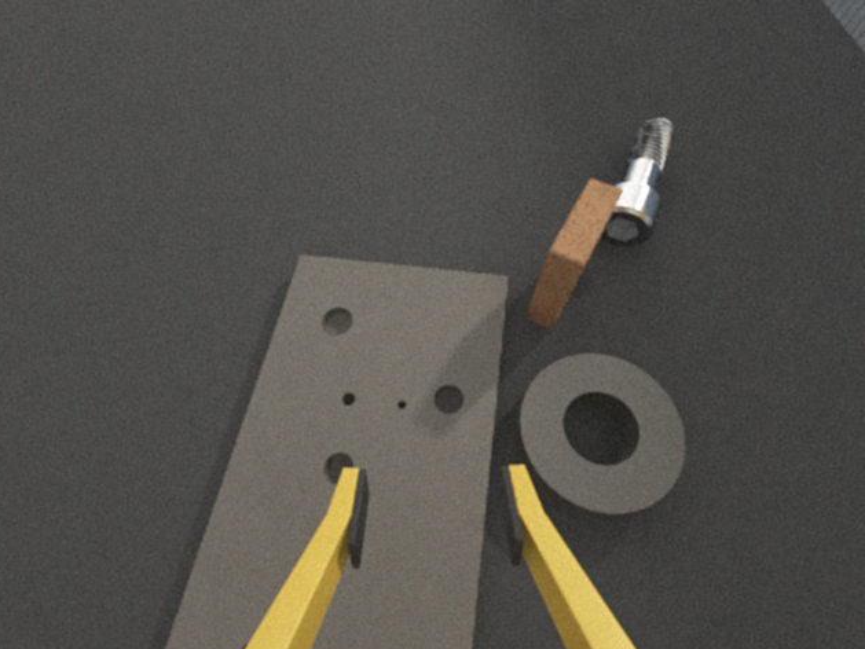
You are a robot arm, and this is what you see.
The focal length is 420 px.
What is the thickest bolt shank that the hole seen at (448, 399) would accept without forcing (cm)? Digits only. 1.4
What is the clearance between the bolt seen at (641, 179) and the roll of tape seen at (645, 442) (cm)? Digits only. 7.5
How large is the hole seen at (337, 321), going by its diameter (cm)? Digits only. 1.6
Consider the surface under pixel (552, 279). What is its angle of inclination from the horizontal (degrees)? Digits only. 90
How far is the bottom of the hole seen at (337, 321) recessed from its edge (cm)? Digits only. 0.7
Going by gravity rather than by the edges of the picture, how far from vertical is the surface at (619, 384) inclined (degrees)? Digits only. 90
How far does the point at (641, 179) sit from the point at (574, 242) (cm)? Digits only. 9.4
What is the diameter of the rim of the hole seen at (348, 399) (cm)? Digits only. 0.7
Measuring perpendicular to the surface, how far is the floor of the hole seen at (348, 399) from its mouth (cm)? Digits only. 0.9
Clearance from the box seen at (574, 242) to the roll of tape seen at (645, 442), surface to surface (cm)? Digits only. 2.2
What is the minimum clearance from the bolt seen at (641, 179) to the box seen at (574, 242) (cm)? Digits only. 2.0
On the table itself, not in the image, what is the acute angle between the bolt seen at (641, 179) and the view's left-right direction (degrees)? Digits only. 65
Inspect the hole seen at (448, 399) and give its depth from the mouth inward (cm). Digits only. 1.0
